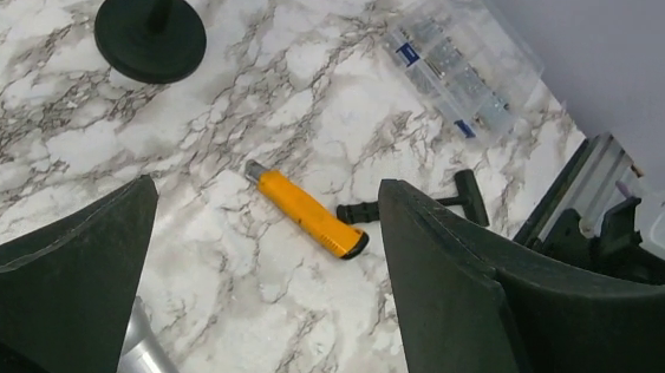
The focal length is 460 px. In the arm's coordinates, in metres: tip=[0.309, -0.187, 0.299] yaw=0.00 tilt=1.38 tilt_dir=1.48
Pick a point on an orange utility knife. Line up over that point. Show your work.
Orange utility knife: pixel (338, 237)
Where the gripper would land: (141, 304)
Offset right in the picture ≈ 0.174 m
Offset up in the picture ≈ 0.069 m
Picture right, in the arm's axes = (cos(yaw), sin(yaw)) = (cos(0.00), sin(0.00)) = (1.000, 0.000)
Picture up, in the arm's axes = (-sin(yaw), cos(yaw)) = (0.000, 1.000)
Move = offset right × picture right + offset up × picture up = 0.174 × (1.000, 0.000) + 0.069 × (0.000, 1.000) = (0.174, 0.069) m
New position = tip + move = (0.309, -0.187) + (0.174, 0.069) = (0.483, -0.118) m
Distance to move = √(0.174² + 0.069²) = 0.187 m
Lined up before moving (within 0.02 m)? 0.187 ≥ 0.02, so no
